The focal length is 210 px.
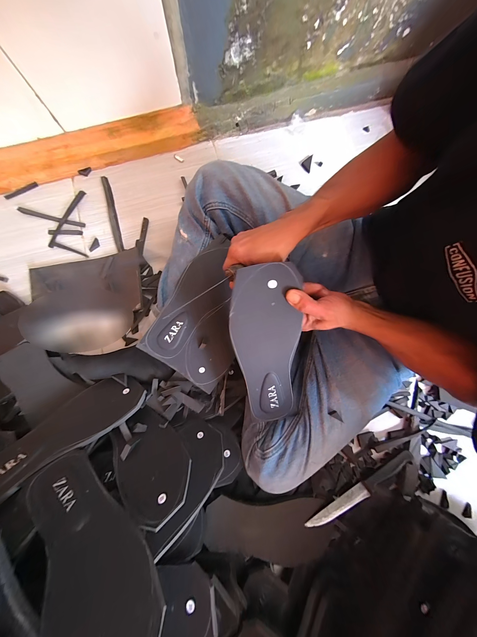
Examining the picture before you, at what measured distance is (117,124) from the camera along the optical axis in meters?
0.529

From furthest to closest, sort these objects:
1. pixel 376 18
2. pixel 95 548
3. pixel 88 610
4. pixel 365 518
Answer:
pixel 376 18 → pixel 365 518 → pixel 95 548 → pixel 88 610

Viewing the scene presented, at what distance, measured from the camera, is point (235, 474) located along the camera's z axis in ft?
1.182

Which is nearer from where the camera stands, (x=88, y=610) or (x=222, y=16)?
(x=88, y=610)

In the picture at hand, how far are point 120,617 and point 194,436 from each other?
0.193 m

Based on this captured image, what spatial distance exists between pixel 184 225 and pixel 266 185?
17.0 centimetres

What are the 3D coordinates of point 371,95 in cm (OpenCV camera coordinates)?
(39.7, -66.5, 62.2)

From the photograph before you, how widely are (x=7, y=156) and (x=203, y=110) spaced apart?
50.0 centimetres

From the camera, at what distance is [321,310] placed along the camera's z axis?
0.879ft

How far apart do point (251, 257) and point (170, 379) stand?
0.293 metres

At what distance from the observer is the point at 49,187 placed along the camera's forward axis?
1.829 feet

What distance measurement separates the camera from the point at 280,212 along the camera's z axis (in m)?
0.379

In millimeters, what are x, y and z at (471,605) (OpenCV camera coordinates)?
(340, 417, 303)

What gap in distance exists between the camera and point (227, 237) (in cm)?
40.7

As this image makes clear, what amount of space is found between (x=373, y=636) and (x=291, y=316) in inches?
20.65

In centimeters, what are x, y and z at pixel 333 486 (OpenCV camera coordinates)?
(20.0, 35.1, 43.7)

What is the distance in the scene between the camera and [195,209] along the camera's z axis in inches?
15.29

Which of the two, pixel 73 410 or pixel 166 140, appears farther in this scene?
pixel 166 140

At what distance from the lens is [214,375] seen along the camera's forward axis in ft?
1.369

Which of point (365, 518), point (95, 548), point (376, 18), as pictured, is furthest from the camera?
point (376, 18)

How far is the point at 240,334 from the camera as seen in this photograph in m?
0.289

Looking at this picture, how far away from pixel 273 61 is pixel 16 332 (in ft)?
2.837

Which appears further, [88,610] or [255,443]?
[255,443]
